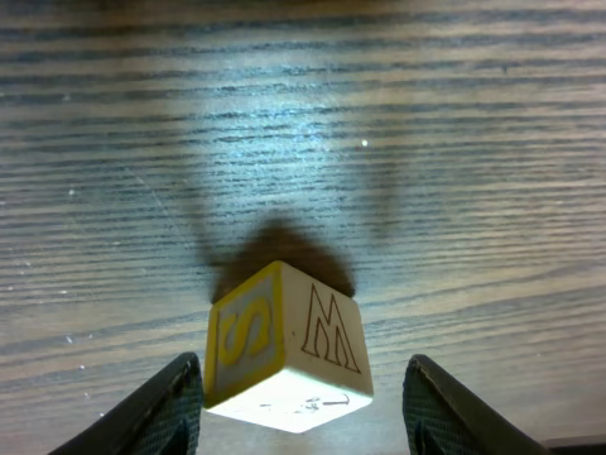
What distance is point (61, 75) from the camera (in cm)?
6.5

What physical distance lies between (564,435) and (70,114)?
303 millimetres

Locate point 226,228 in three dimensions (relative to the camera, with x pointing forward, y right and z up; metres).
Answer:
(0.094, -0.017, 0.000)

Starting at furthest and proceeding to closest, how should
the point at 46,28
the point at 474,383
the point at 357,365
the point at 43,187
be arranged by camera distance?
1. the point at 474,383
2. the point at 357,365
3. the point at 43,187
4. the point at 46,28

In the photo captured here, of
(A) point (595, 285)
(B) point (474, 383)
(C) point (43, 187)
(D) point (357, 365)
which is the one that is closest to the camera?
(C) point (43, 187)

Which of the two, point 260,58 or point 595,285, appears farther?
point 595,285

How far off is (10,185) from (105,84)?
3.3cm

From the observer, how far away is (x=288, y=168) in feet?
0.27

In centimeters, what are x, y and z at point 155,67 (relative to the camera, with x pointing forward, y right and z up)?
(6.5, -2.4, 2.6)

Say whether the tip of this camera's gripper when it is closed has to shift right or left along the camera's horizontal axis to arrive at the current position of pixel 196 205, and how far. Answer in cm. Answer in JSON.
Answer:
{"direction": "left", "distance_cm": 2.2}

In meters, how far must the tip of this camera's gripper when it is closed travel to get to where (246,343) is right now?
0.01

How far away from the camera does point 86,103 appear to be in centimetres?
6.9

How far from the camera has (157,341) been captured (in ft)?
0.42

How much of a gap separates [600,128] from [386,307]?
7.0 centimetres

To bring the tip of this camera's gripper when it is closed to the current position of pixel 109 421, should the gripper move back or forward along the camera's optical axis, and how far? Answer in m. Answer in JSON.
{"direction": "back", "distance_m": 0.032}

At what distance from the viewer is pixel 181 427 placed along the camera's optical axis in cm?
8.2

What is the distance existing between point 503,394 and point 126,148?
0.627ft

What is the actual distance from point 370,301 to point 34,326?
98mm

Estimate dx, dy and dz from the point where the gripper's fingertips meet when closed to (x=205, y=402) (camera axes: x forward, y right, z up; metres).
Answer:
(0.004, -0.023, -0.008)

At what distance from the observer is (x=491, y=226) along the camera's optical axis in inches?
3.97

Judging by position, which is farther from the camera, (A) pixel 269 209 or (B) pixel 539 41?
(A) pixel 269 209

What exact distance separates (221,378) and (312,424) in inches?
1.12

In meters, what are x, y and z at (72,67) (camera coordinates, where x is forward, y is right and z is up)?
(0.064, -0.037, 0.025)

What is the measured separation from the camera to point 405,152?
0.269ft

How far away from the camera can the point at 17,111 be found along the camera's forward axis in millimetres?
69

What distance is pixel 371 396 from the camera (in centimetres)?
10.0
